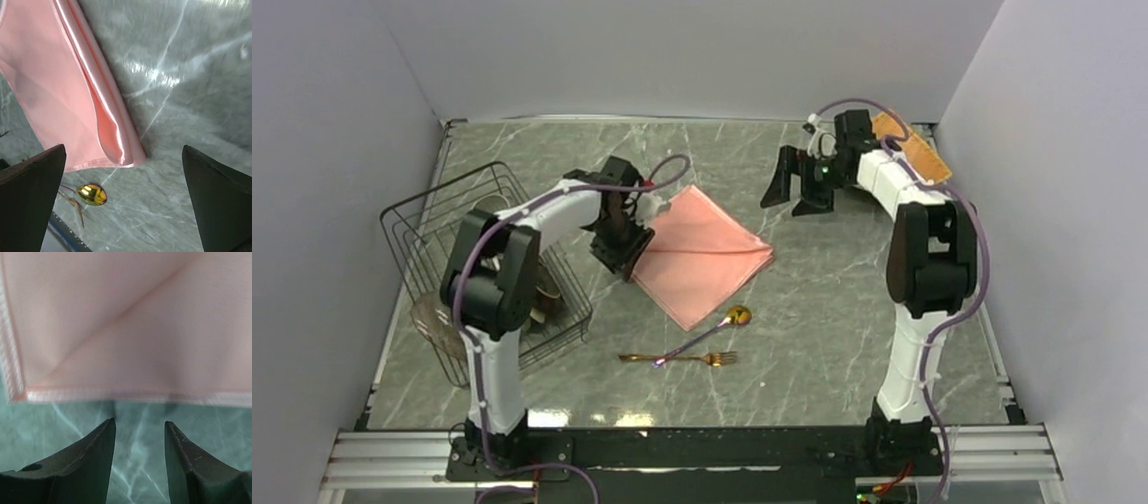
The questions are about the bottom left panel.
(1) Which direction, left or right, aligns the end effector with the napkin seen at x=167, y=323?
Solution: Right
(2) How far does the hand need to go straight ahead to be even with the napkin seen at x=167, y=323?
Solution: 2.4 centimeters
